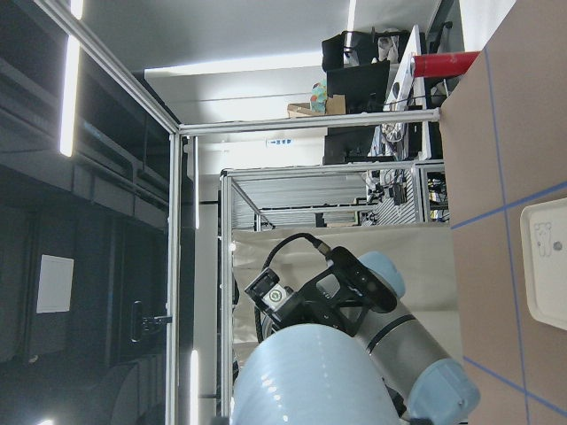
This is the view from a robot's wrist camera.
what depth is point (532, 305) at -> ~82.0 cm
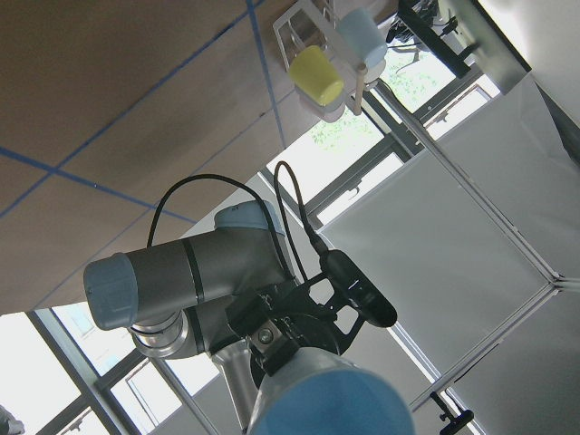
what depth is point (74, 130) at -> ~61.1 cm
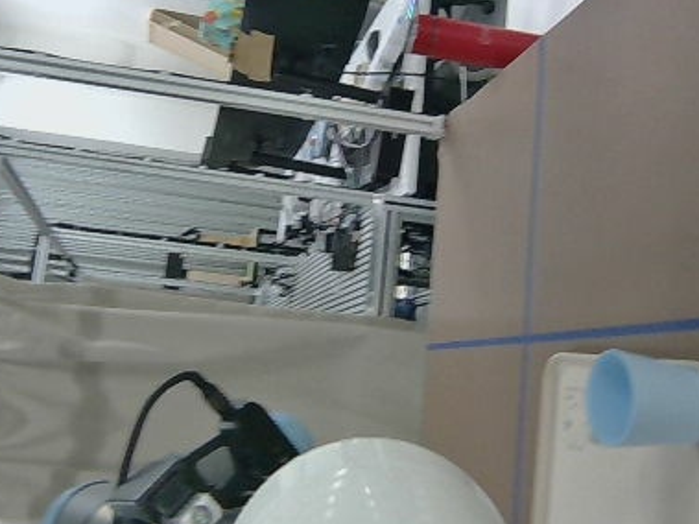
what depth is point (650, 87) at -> ~85.2 cm
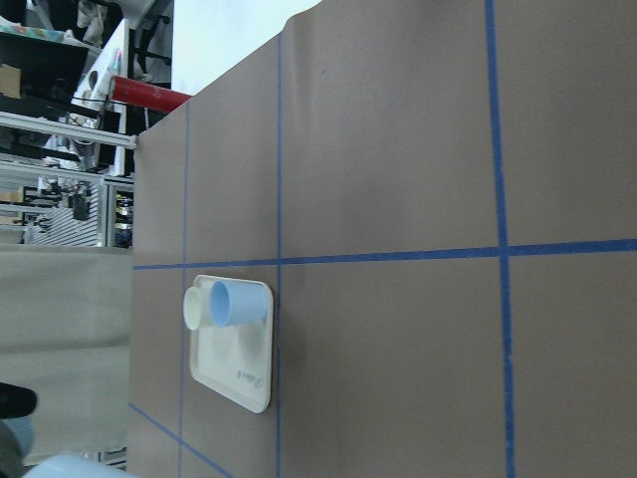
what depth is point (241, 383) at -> ~84.0 cm
